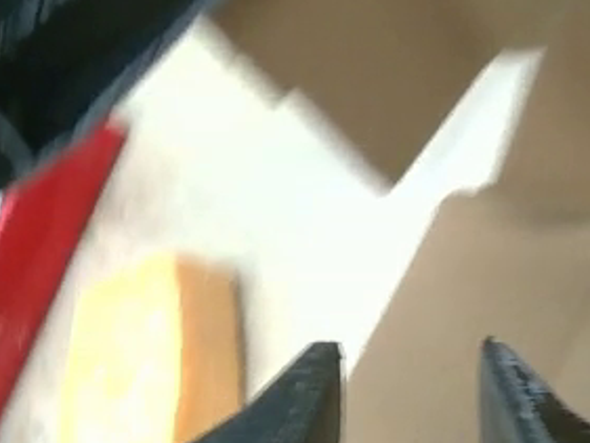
camera range to the spot at <145, 5>: 18.0 cm
distance from camera to the spot at <322, 309>: 32.0 cm
depth to the spot at <108, 61>: 17.9 cm
